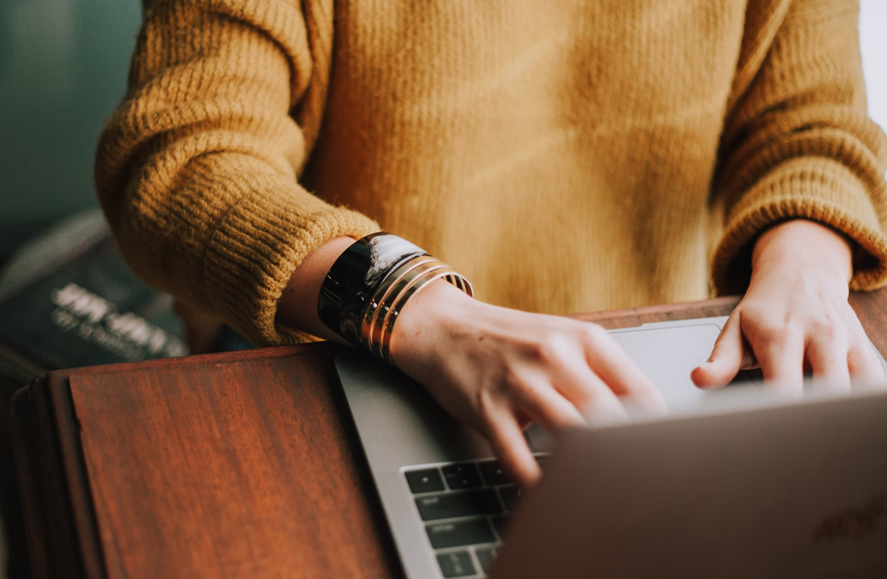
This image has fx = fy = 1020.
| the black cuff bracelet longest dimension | 64 mm |
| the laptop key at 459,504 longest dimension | 39 mm |
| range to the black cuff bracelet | 576 mm |
